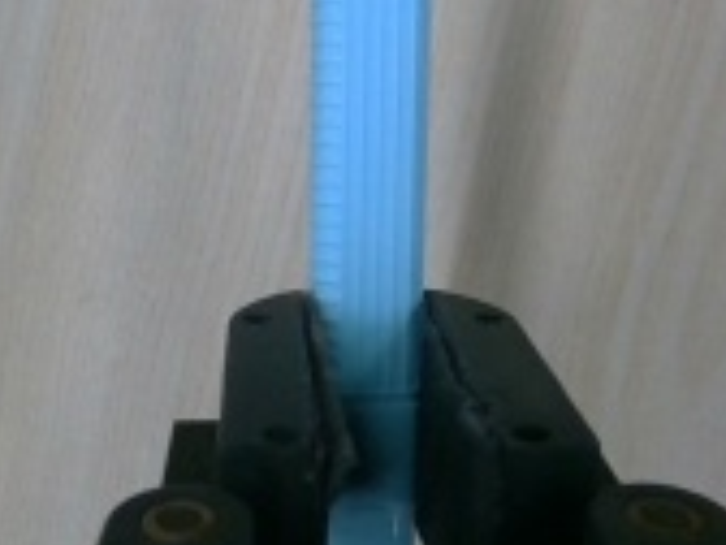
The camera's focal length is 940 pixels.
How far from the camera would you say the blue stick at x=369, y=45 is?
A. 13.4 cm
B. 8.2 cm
B.
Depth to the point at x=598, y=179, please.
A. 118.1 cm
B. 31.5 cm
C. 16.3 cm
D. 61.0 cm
C.
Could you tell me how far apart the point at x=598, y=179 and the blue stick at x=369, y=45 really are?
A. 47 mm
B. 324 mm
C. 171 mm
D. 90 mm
D.
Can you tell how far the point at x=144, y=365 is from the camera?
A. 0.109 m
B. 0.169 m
B.
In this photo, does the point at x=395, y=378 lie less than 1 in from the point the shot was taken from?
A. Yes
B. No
B.
